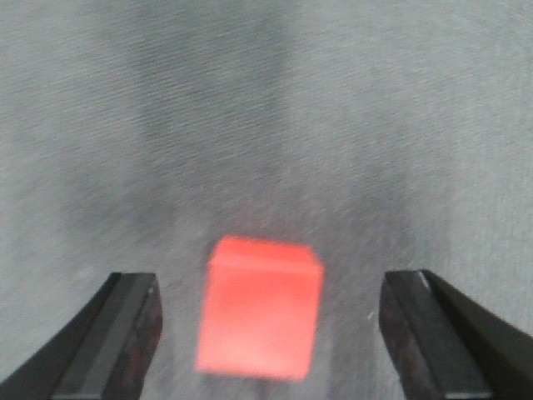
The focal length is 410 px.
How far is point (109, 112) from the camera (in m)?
0.160
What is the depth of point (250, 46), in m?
0.162
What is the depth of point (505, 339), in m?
0.082
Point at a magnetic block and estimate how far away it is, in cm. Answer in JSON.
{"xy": [261, 299], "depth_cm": 13.1}
